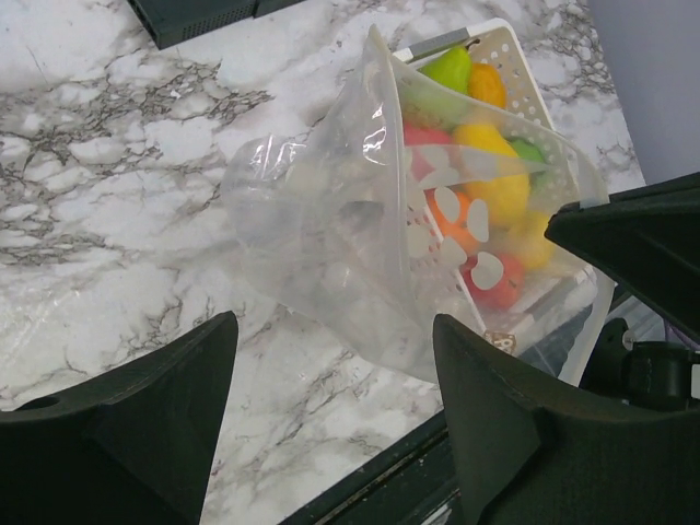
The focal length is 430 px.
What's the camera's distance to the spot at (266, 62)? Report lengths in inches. Roughly 17 in.
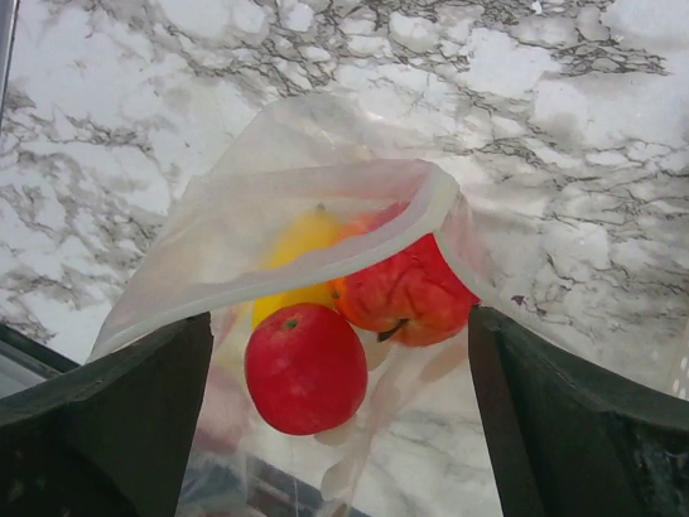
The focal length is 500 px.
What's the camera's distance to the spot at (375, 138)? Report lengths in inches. Roughly 14 in.
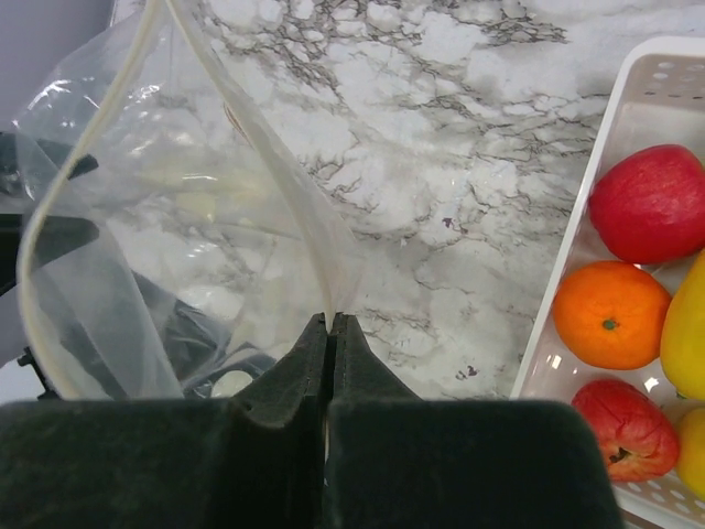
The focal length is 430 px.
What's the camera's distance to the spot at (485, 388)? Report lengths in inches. Roughly 15 in.
